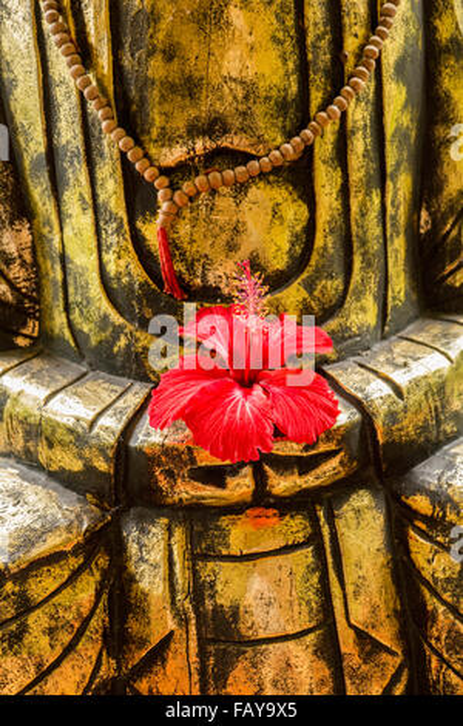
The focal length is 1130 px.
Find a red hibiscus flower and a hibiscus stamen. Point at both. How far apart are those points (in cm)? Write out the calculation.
Red hibiscus flower: at (246, 382), depth ≈ 66.5 cm
Hibiscus stamen: at (249, 292), depth ≈ 68.0 cm
Offset in the image plane ≈ 5.4 cm
Depth offset = 68.0 − 66.5 = 1.5 cm
Distance = √(offset in the image plane² + depth offset²) = √(5.4² + 1.5²) = 5.6 cm
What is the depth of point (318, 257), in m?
0.733
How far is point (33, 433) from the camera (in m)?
0.735
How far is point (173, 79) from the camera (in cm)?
69.1
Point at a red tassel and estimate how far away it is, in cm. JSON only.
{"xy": [168, 268], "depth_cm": 70.8}
